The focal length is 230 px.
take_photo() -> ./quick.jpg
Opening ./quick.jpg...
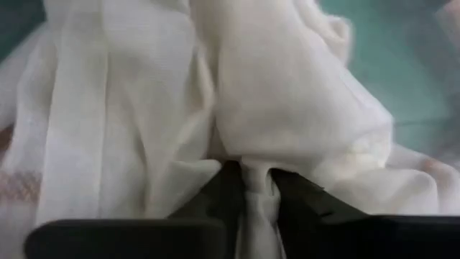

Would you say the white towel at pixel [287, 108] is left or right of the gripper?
right
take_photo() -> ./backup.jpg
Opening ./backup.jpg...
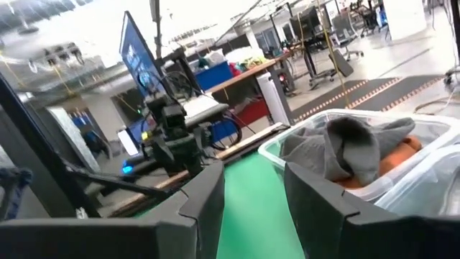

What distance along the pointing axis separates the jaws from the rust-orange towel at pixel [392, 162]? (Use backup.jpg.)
approximately 14.4 cm
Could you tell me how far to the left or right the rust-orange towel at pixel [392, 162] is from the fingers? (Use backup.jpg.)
17.7 cm to the right
